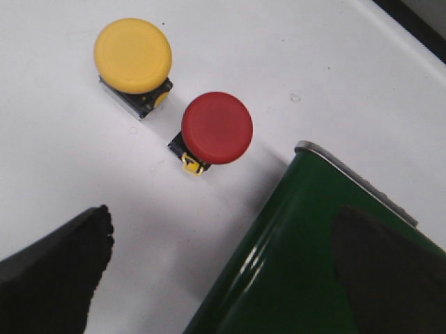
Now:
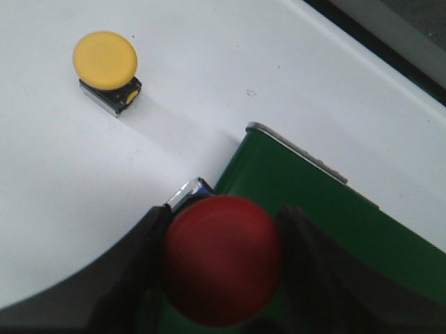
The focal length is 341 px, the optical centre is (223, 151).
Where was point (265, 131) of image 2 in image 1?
[320, 155]
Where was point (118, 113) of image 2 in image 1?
[142, 117]
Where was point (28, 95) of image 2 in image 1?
[38, 88]
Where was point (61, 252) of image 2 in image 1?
hidden
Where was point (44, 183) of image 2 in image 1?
[51, 194]
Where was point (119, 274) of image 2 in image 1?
on the gripper
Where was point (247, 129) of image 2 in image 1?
[297, 149]
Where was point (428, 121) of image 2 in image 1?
out of view
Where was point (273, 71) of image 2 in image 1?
[322, 74]
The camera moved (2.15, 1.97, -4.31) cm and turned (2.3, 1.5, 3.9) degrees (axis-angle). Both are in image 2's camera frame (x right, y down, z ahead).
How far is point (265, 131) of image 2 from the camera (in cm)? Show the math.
In image 1: (320, 155)
Lens distortion: small
With the camera's turn undone = (320, 155) rotated by (-2.3, -1.5, -3.9) degrees = (311, 162)
Parallax in x = 311 - 265 = 46 px
Pixels from centre = 311 - 223 = 88 px
Depth = (focal length * move right - pixels from centre * move ahead) / parallax = (341 * 2.15 - 88 * (-4.31)) / 46 = (733.15 - (-379.28)) / 46 = 1112.43 / 46 = 24.2 cm
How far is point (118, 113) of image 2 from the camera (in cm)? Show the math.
In image 1: (142, 117)
Lens distortion: small
With the camera's turn undone = (142, 117) rotated by (-2.3, -1.5, -3.9) degrees = (131, 136)
Parallax in y = 136 - 113 = 23 px
Pixels from centre = 136 - 151 = -15 px
Depth = (focal length * move down - pixels from centre * move ahead) / parallax = (341 * 1.97 - (-15) * (-4.31)) / 23 = (671.77 - 64.65) / 23 = 607.12 / 23 = 26.4 cm
